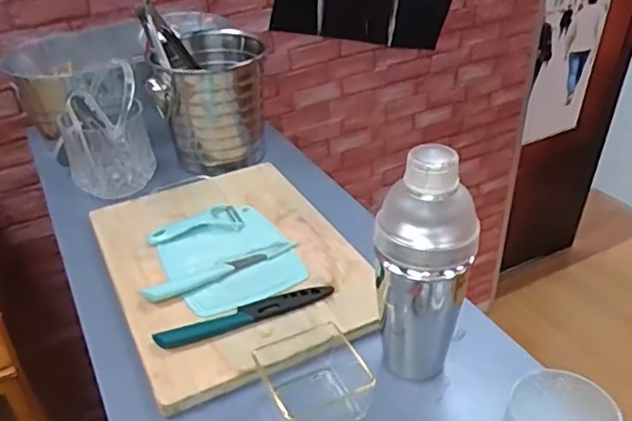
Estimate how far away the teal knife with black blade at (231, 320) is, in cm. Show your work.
Opposite edges: (156, 344), (333, 288)
Actual size parallel to the image plane ≈ 20.1 cm
Size in the image = sqrt((333 - 156)^2 + (344 - 288)^2) = 186 px
Focal length ≈ 590 px
Depth = focal length * actual size / size in the image = 590 * 20.1 / 186 = 63.8 cm
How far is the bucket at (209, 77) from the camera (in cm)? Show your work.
Opposite edges: (142, 3), (256, 163)
Actual size parallel to the image plane ≈ 30.8 cm
Size in the image = sqrt((256 - 142)^2 + (163 - 3)^2) = 196 px
Depth = focal length * actual size / size in the image = 590 * 30.8 / 196 = 92.7 cm
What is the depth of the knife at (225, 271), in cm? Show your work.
Opposite edges: (144, 298), (296, 246)
Actual size parallel to the image plane ≈ 18.9 cm
Size in the image = sqrt((296 - 144)^2 + (298 - 246)^2) = 161 px
Depth = focal length * actual size / size in the image = 590 * 18.9 / 161 = 69.3 cm
